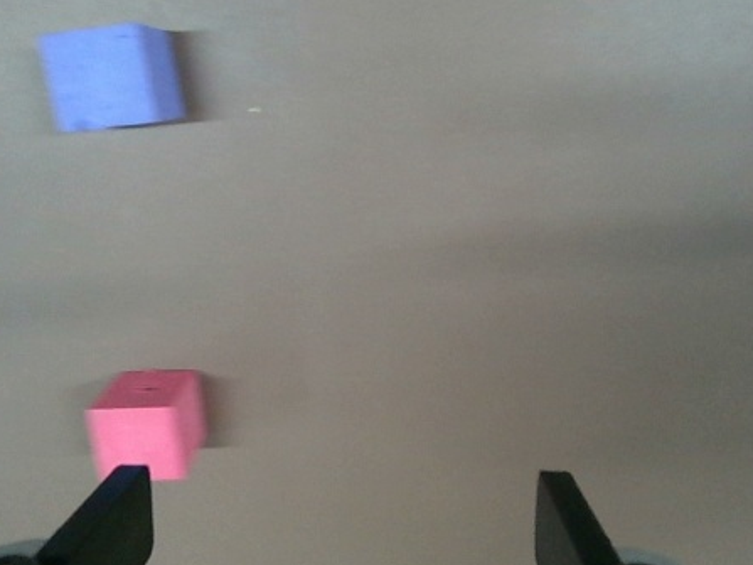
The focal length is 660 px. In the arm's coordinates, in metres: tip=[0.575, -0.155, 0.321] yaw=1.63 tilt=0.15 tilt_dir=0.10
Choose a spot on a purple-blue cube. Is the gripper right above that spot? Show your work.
Purple-blue cube: at (108, 76)
Where the gripper would land: (368, 241)
Error right in the image ≈ -0.154 m
Error up in the image ≈ 0.117 m
Image right, in the arm's axes = (cos(yaw), sin(yaw)) = (cos(1.63), sin(1.63)) = (-0.059, 0.998)
Image up, in the arm's axes = (-sin(yaw), cos(yaw)) = (-0.998, -0.059)
Move = error right × image right + error up × image up = -0.154 × (-0.059, 0.998) + 0.117 × (-0.998, -0.059) = (-0.108, -0.161) m
Target = tip + move = (0.575, -0.155) + (-0.108, -0.161) = (0.467, -0.316) m
Distance to move = √((-0.108)² + (-0.161)²) = 0.194 m
Lined up (within 0.02 m)? 0.194 ≥ 0.02, so no
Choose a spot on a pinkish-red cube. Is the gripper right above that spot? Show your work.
Pinkish-red cube: at (147, 422)
Where the gripper would land: (368, 241)
Error right in the image ≈ -0.158 m
Error up in the image ≈ -0.117 m
Image right, in the arm's axes = (cos(yaw), sin(yaw)) = (cos(1.63), sin(1.63)) = (-0.059, 0.998)
Image up, in the arm's axes = (-sin(yaw), cos(yaw)) = (-0.998, -0.059)
Move = error right × image right + error up × image up = -0.158 × (-0.059, 0.998) + (-0.117) × (-0.998, -0.059) = (0.126, -0.151) m
Target = tip + move = (0.575, -0.155) + (0.126, -0.151) = (0.701, -0.306) m
Distance to move = √(0.126² + (-0.151)²) = 0.197 m
Lined up (within 0.02 m)? 0.197 ≥ 0.02, so no
